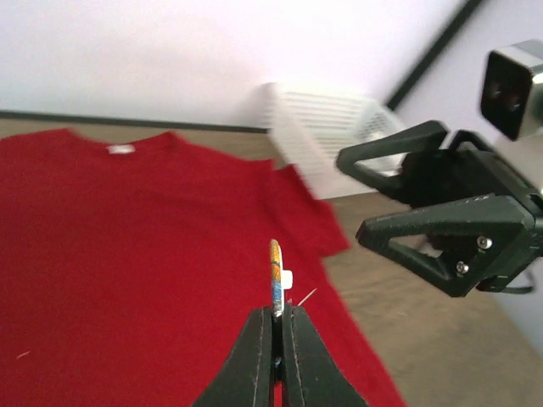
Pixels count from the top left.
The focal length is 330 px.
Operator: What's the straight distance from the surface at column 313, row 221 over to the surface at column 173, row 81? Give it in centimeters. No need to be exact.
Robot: 34 cm
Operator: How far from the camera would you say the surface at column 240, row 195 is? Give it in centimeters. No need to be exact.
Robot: 55 cm
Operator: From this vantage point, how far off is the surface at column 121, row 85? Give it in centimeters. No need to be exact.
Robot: 53 cm
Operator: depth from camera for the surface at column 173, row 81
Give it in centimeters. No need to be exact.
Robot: 57 cm
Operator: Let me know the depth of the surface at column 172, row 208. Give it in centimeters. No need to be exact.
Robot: 48 cm
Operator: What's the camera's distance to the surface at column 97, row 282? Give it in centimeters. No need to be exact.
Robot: 36 cm
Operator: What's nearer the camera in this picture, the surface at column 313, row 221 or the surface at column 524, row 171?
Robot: The surface at column 524, row 171
